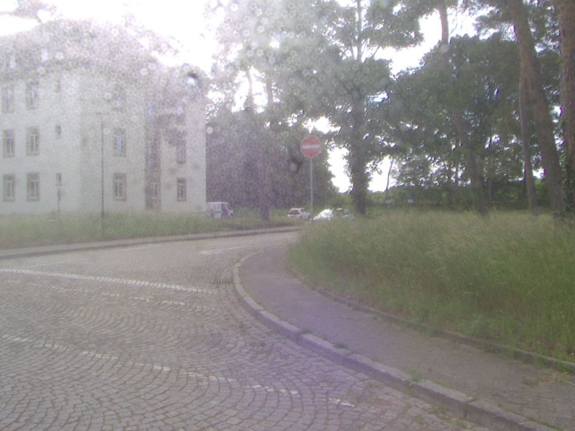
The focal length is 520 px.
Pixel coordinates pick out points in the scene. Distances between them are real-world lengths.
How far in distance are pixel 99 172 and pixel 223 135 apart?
38.5 metres

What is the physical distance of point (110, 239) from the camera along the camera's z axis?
2247 cm

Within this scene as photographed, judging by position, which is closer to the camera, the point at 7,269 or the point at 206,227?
the point at 7,269

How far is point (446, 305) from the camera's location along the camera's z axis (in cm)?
671

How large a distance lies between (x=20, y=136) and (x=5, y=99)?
3608 mm

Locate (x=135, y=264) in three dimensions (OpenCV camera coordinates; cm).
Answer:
(-421, 129, 1406)

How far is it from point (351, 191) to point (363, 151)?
2119mm

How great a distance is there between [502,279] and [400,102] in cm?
1145

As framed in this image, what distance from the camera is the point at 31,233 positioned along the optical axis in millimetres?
20083

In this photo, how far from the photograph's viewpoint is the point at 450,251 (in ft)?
22.8

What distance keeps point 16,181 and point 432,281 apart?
41.7m

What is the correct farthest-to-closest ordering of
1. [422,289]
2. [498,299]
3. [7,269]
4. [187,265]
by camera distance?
[187,265] → [7,269] → [422,289] → [498,299]

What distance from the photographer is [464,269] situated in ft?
21.9

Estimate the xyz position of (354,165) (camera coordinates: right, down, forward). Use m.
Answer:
(2.46, -1.77, 19.46)

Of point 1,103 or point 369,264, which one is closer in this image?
point 369,264

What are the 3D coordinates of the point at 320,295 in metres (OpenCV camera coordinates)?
(0.56, 1.31, 8.92)

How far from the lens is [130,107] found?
4252 cm

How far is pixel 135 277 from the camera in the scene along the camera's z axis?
11549 millimetres

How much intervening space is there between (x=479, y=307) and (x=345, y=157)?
13.6m

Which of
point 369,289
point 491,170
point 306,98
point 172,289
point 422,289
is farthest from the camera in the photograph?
point 491,170

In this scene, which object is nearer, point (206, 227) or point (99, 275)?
point (99, 275)

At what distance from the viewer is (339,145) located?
21.8 metres

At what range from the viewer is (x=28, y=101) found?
40.2 meters
